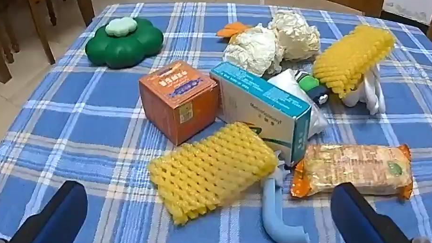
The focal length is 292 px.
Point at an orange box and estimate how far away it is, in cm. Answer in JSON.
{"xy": [178, 98], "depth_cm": 21.4}
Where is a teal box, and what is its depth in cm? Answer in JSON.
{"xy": [264, 113], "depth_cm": 20.2}
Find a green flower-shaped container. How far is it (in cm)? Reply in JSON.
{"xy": [124, 45], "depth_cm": 31.5}
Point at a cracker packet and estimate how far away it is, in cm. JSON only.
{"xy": [353, 171], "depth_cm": 19.0}
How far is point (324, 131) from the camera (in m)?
0.245
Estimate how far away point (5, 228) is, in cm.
16.8
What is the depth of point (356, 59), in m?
0.236
